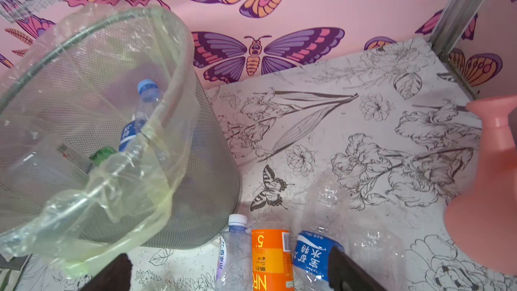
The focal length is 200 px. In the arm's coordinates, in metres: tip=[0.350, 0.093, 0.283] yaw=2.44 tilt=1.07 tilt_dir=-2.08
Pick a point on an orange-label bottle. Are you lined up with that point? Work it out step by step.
Orange-label bottle: pixel (273, 279)
Where the gripper would land, going straight down: (283, 283)
Offset right in the image ~ -0.012 m
Offset up in the image ~ 0.005 m
Image right, in the arm's axes = (cos(yaw), sin(yaw)) = (cos(2.44), sin(2.44)) = (-0.764, 0.645)
Image up, in the arm's axes = (-sin(yaw), cos(yaw)) = (-0.645, -0.764)
Move = offset right * image right + offset up * image up = -0.012 * (-0.764, 0.645) + 0.005 * (-0.645, -0.764) = (0.006, -0.012) m
New position = tip + move = (0.350, 0.093) + (0.006, -0.012) = (0.356, 0.081) m
Length of the move = sqrt(0.006**2 + (-0.012)**2) = 0.013 m
Lined up (within 0.02 m)? 0.013 < 0.02, so yes
